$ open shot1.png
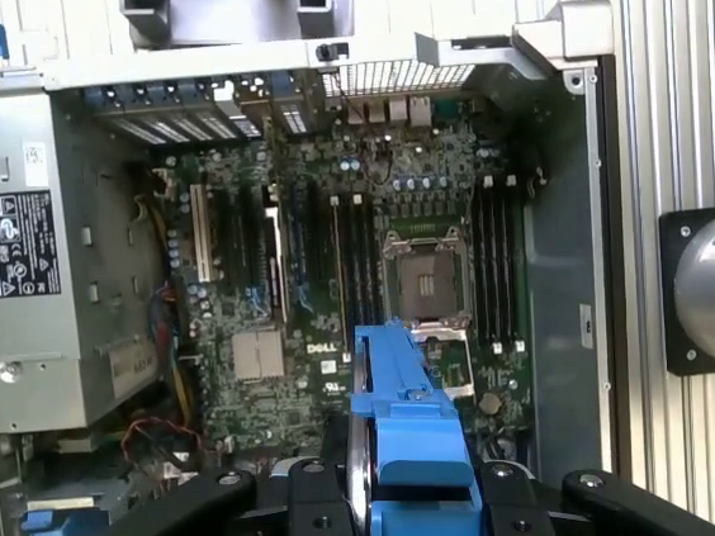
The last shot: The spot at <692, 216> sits 48.1 centimetres from the camera.
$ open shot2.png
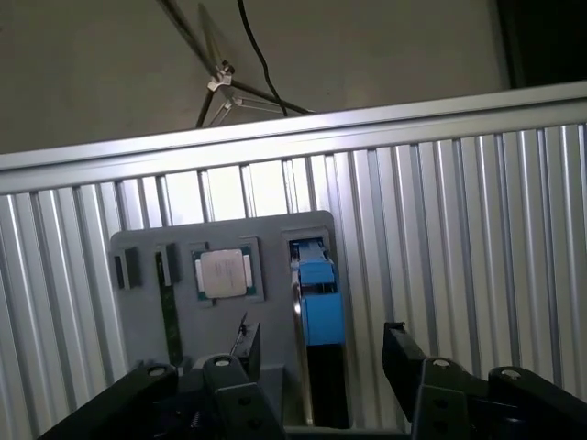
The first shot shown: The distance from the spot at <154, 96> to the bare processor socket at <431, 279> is 26.8 centimetres.
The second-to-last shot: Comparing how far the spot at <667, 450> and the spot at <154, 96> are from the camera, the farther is the spot at <667, 450>.
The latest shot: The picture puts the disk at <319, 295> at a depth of 18.5 centimetres.
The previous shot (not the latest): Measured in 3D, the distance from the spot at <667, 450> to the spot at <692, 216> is 23.3 centimetres.
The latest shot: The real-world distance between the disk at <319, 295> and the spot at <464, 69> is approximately 116.3 centimetres.
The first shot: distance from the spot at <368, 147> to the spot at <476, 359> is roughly 21.7 centimetres
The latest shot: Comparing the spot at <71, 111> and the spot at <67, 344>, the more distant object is the spot at <71, 111>.
